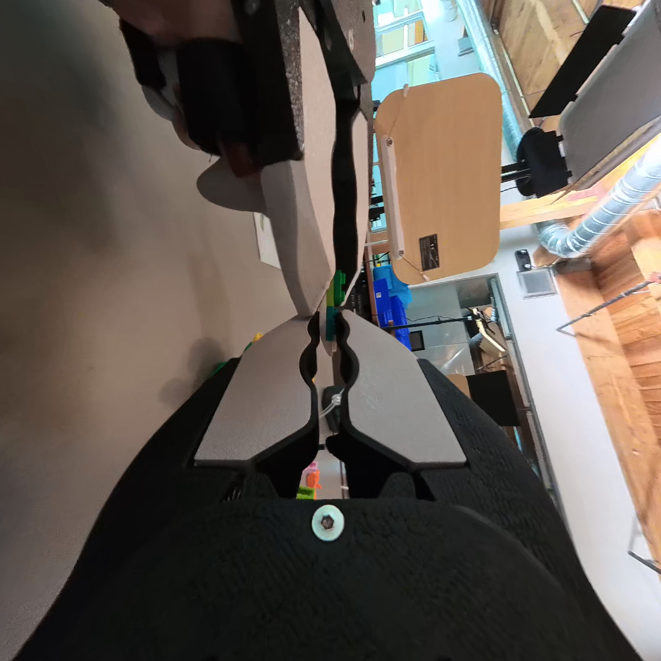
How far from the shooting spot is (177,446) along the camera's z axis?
2.65 inches

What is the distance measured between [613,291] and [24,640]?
4.689m

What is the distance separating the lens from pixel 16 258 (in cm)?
9.8

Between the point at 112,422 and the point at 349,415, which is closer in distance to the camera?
the point at 349,415

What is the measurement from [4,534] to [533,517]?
14.7cm

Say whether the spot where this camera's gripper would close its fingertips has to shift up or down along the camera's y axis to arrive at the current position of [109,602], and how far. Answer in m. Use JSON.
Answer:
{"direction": "down", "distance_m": 0.048}

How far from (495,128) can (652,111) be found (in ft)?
0.914

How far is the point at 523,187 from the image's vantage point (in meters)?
1.301

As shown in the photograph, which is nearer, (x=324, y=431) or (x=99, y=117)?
(x=99, y=117)

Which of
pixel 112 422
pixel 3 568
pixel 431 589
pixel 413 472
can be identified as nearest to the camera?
pixel 431 589

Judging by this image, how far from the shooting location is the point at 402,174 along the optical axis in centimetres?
51.5

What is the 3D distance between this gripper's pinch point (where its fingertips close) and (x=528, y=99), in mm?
6078

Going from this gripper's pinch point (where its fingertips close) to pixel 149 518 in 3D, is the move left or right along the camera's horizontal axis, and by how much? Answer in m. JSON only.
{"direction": "left", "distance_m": 0.035}

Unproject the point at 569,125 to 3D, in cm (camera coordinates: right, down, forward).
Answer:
(59.5, -50.9, 68.9)

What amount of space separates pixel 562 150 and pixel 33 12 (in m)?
1.030

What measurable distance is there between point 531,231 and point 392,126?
14.668 ft

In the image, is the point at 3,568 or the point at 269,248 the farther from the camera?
the point at 269,248

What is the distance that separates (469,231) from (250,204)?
58.0 cm

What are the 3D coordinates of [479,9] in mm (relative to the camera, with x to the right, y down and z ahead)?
(2116, -4567, 3949)

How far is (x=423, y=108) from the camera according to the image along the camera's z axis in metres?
0.483

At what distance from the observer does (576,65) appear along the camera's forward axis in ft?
1.936

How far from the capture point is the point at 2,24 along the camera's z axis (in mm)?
104

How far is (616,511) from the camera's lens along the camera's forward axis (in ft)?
9.643

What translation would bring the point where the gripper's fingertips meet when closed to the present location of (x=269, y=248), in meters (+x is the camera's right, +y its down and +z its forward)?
(-0.071, -0.088, 0.181)

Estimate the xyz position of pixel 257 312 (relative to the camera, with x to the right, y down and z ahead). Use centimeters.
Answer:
(-7.3, -1.8, 27.5)

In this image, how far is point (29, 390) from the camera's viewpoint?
0.097m

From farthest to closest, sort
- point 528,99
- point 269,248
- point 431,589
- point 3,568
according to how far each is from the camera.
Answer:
point 528,99 → point 269,248 → point 3,568 → point 431,589
